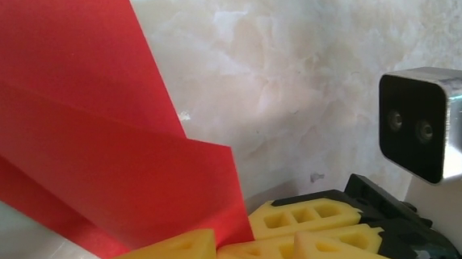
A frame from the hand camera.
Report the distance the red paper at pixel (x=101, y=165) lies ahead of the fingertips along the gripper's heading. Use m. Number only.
0.02
